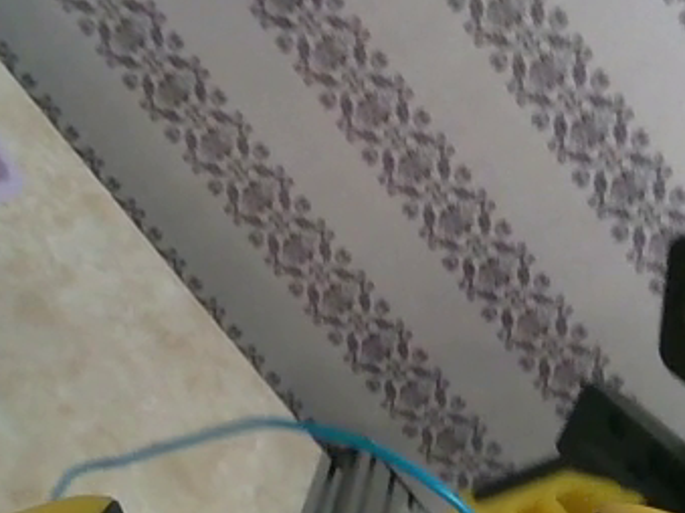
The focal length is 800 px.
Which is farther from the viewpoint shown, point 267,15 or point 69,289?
point 267,15

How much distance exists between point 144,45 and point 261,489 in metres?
0.387

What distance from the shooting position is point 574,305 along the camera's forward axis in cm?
70.1

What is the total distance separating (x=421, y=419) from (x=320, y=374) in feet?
0.348

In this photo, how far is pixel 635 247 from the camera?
0.675 meters

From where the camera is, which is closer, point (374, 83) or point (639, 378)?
point (374, 83)

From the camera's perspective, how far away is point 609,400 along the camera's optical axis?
21.9 centimetres

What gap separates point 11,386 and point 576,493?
369 mm

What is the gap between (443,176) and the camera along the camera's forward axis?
0.683 metres

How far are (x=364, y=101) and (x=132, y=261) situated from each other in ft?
0.764

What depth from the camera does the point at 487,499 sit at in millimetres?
185

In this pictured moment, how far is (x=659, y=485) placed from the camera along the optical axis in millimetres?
193

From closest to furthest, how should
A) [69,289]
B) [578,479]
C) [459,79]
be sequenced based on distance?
[578,479] < [69,289] < [459,79]

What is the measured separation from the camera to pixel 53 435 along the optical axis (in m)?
0.465

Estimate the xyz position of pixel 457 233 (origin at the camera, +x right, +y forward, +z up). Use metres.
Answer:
(0.101, 0.698, 0.020)

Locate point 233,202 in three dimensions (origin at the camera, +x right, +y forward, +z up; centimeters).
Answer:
(-9.9, 72.4, 4.9)

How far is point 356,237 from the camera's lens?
715 millimetres

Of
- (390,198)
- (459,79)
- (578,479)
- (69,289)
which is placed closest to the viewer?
(578,479)

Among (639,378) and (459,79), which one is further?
(639,378)

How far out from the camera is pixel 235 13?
667mm

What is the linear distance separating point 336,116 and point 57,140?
0.753 feet

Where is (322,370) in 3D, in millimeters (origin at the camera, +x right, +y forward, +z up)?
(-19, 765, -109)

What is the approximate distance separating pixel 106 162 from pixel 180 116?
8.7cm
